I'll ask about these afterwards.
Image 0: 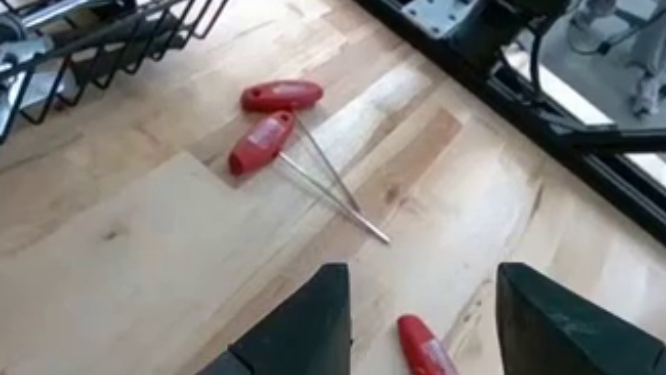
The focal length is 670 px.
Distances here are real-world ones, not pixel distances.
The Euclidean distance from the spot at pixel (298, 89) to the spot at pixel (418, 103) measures 15 cm.
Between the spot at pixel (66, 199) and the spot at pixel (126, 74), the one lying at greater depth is the spot at pixel (126, 74).
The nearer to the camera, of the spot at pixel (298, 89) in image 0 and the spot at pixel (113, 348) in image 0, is the spot at pixel (113, 348) in image 0.
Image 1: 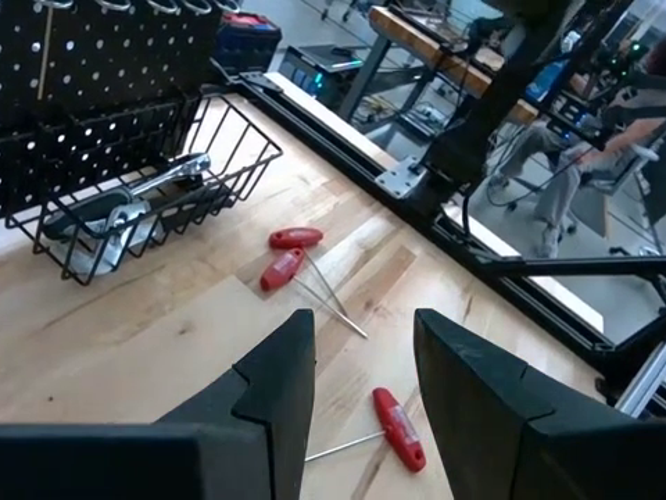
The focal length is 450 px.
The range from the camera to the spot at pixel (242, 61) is 258 cm.
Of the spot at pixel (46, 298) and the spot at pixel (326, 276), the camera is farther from the spot at pixel (326, 276).
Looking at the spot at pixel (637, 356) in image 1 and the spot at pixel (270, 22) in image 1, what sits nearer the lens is the spot at pixel (637, 356) in image 1.
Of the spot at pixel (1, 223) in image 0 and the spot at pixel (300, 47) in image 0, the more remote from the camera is the spot at pixel (300, 47) in image 0.
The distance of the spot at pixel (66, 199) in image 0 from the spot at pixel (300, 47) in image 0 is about 28 cm.
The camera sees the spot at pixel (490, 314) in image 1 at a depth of 63 cm.
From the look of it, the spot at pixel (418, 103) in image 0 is 63 cm from the camera.
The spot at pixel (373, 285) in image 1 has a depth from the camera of 55 cm.
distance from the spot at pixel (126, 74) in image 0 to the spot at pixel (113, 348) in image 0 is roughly 21 cm
